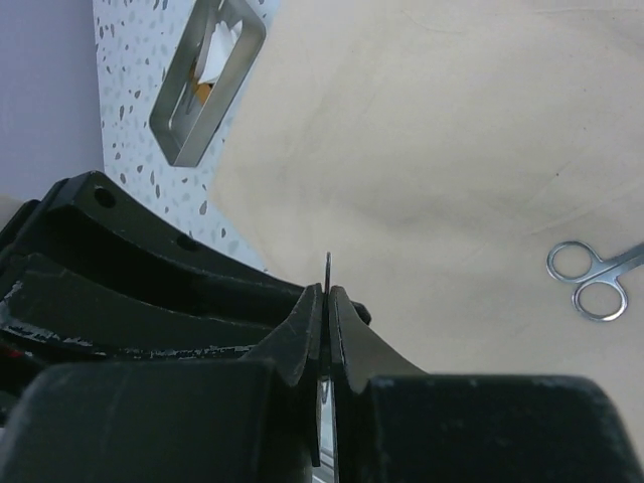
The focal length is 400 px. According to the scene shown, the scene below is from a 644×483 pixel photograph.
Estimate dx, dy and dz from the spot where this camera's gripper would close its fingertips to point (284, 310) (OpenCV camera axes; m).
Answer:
(-0.017, 0.007, 0.008)

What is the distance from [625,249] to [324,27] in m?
0.286

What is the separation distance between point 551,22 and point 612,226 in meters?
0.128

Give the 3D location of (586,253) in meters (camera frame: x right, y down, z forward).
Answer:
(0.157, 0.003, 0.240)

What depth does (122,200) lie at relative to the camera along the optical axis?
5.53 inches

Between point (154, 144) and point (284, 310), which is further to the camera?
point (154, 144)

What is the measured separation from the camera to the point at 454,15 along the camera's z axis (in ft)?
0.893

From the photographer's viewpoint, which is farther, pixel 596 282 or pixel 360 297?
pixel 360 297

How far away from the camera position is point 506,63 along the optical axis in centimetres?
25.5

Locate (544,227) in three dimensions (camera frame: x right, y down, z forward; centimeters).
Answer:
(13.8, -1.3, 25.3)

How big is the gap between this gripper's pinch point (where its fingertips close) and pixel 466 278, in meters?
0.173

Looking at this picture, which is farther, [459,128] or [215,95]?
[215,95]

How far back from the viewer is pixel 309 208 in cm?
38.0

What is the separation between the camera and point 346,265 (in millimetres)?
360

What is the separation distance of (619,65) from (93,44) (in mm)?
742

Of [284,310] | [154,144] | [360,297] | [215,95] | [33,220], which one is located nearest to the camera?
[33,220]

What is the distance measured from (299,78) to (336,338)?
32.9 centimetres

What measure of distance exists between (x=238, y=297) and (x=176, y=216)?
434 mm

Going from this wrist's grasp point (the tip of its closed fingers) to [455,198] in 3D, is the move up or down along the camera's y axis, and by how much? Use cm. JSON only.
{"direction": "up", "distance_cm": 5.4}

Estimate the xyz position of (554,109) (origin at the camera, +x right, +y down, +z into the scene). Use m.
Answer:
(0.138, -0.085, 0.241)

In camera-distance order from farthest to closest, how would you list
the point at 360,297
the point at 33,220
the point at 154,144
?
1. the point at 154,144
2. the point at 360,297
3. the point at 33,220

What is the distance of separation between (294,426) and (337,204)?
1.022 ft

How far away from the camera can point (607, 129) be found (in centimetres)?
22.5

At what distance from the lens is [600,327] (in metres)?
0.240

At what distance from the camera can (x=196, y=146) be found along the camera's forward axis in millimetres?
467

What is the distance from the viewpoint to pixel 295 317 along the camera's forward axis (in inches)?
4.26

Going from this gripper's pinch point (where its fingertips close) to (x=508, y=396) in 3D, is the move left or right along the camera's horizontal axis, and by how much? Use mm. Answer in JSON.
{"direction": "right", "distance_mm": 16}
